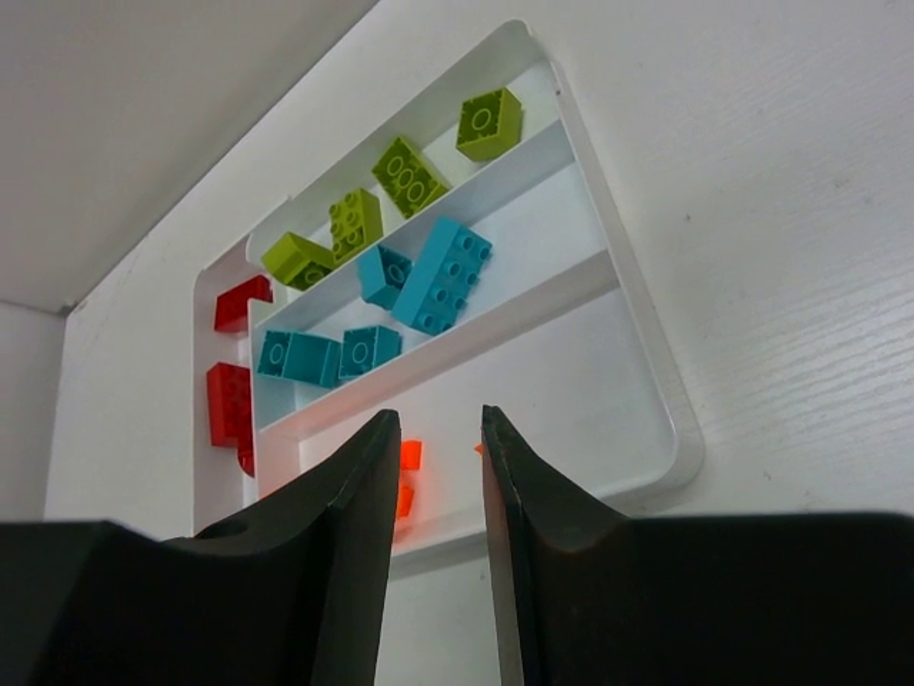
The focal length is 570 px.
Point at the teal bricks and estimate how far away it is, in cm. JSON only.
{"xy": [444, 273], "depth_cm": 31.1}
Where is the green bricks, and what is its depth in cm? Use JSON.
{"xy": [410, 175], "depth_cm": 36.3}
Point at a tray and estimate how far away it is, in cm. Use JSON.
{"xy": [571, 372], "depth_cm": 28.1}
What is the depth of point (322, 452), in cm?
38.3
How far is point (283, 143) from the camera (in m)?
0.519
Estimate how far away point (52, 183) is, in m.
0.623
